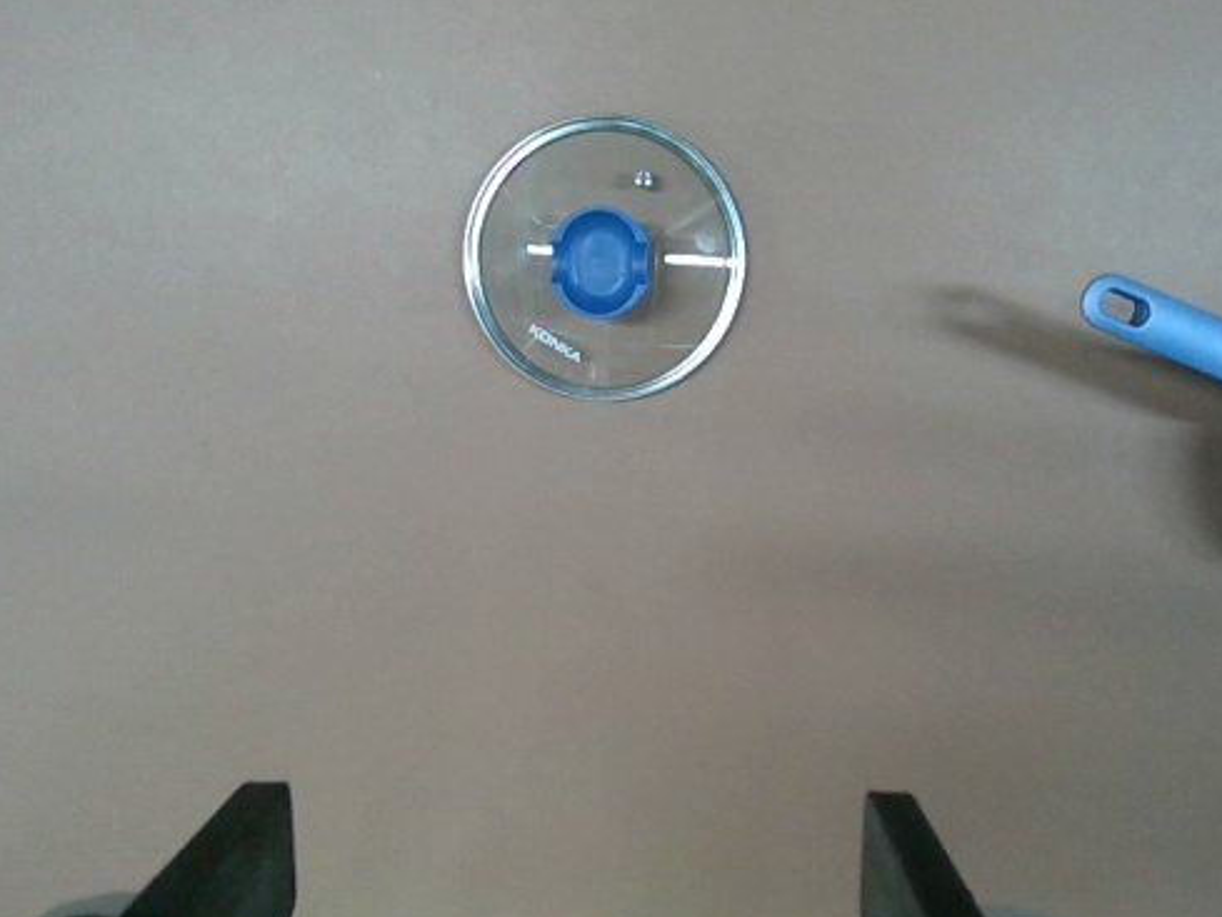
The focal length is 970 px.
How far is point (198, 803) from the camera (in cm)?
68.3
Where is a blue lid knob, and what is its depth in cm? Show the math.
Pixel: (601, 246)
Edges: (601, 206), (601, 318)
Span in pixels = 318 - 206 = 112 px
Real span ≈ 6.2 cm
Distance from the camera = focal length · real span / span in pixels = 970 · 6.2 / 112 = 53.7 cm
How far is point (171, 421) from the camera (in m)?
0.626
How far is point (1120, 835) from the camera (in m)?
0.676
